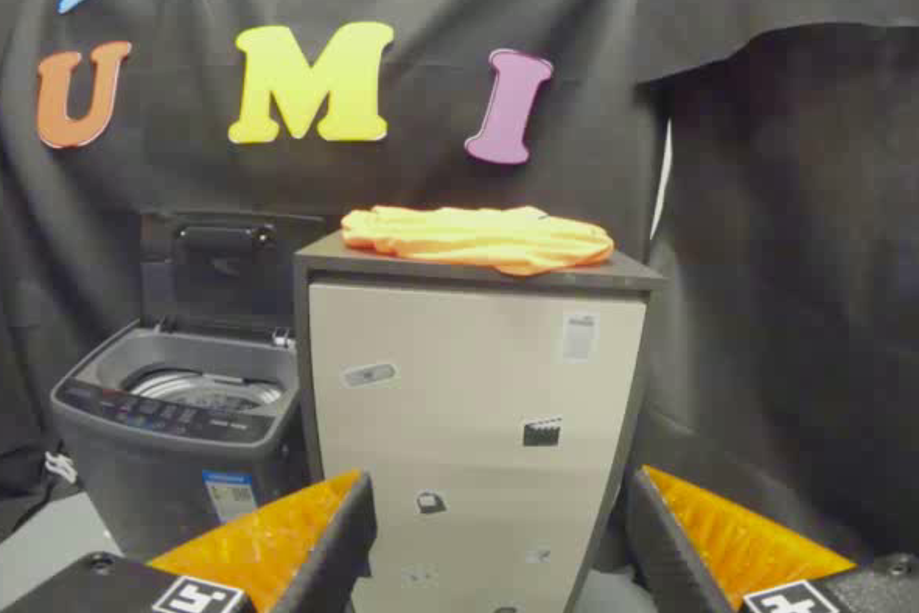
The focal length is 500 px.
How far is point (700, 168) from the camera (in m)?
0.93
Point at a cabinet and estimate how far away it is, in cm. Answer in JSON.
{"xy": [478, 448], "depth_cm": 49.9}
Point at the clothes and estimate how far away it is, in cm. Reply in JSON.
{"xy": [478, 237], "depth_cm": 51.0}
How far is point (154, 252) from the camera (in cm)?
71.1
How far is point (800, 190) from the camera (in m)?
0.65
